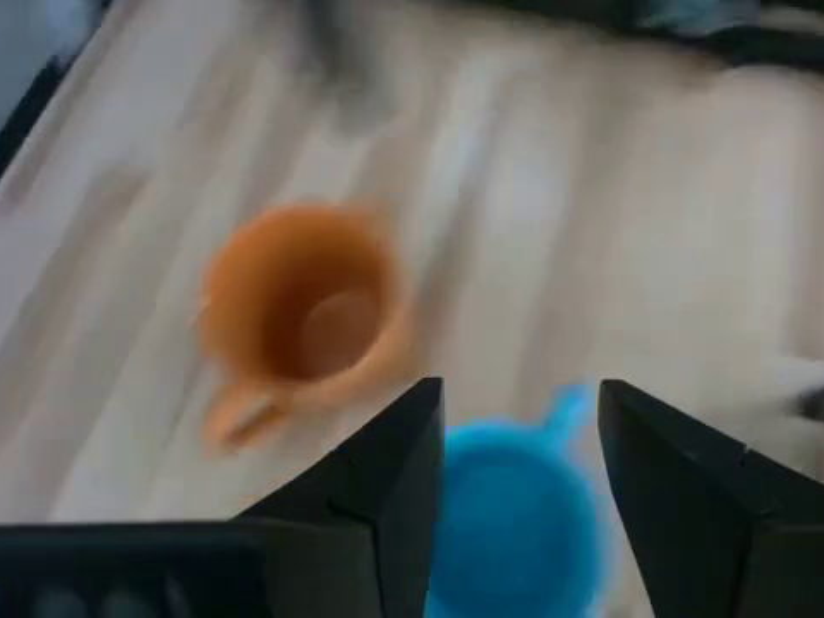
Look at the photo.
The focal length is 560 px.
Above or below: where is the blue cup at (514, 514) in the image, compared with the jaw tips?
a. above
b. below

b. below

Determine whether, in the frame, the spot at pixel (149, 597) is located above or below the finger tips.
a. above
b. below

b. below

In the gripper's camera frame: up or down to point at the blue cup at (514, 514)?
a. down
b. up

a. down

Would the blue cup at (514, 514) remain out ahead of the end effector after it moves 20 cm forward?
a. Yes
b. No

b. No

